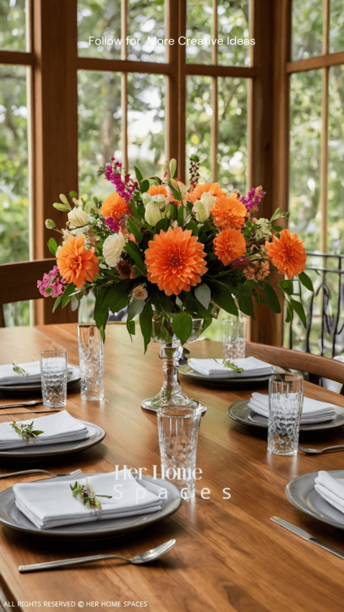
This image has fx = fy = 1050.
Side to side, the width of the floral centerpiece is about 0.47 m.
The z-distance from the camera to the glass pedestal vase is 2.06 m.
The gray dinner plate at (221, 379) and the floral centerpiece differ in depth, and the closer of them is the floral centerpiece.
